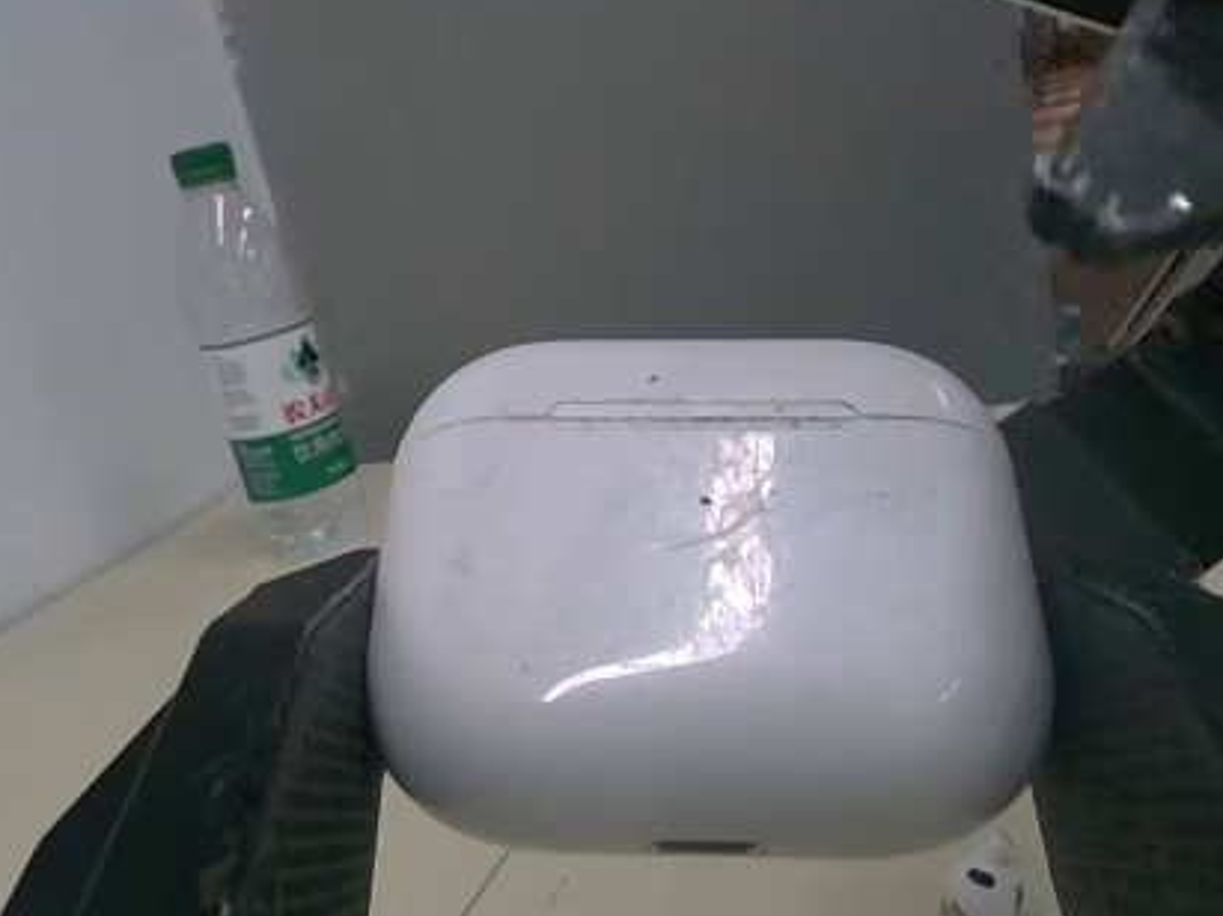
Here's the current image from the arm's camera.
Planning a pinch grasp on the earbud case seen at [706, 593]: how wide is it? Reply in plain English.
The span of the earbud case seen at [706, 593] from edge to edge is 4.9 centimeters.

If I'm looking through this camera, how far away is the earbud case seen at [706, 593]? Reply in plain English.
Along the camera's viewing axis, the earbud case seen at [706, 593] is 8.4 centimeters out.

